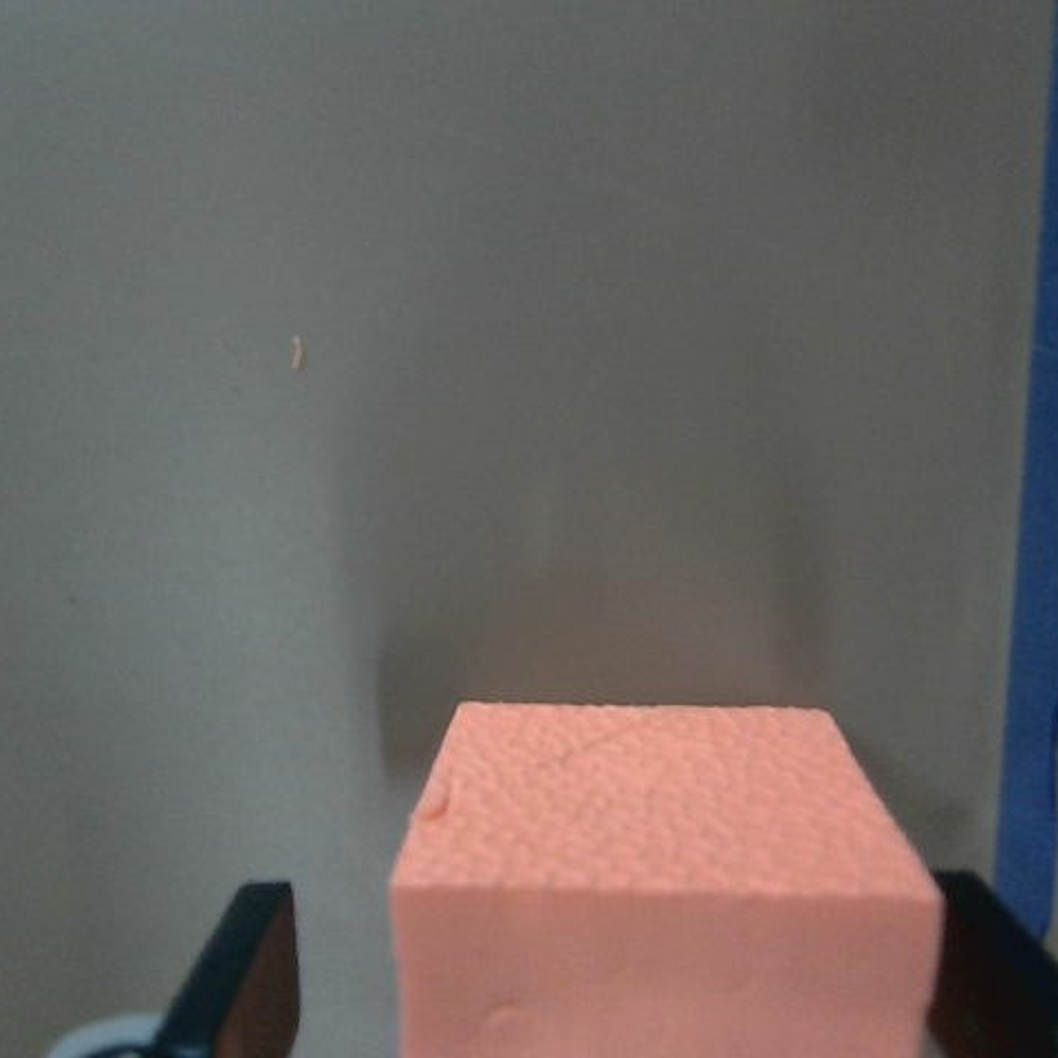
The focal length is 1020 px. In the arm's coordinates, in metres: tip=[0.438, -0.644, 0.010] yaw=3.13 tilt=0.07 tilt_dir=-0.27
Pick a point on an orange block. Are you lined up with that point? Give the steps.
Orange block: at (631, 880)
Spot straight below the gripper: (601, 862)
Error right in the image ≈ 0.004 m
Error up in the image ≈ 0.023 m
Image right, in the arm's axes = (cos(yaw), sin(yaw)) = (cos(3.13), sin(3.13)) = (-1.000, 0.012)
Image up, in the arm's axes = (-sin(yaw), cos(yaw)) = (-0.012, -1.000)
Move = error right × image right + error up × image up = 0.004 × (-1.000, 0.012) + 0.023 × (-0.012, -1.000) = (-0.004, -0.023) m
Target = tip + move = (0.438, -0.644) + (-0.004, -0.023) = (0.434, -0.667) m
Distance to move = √((-0.004)² + (-0.023)²) = 0.023 m
Lined up (within 0.02 m)? 0.023 ≥ 0.02, so no
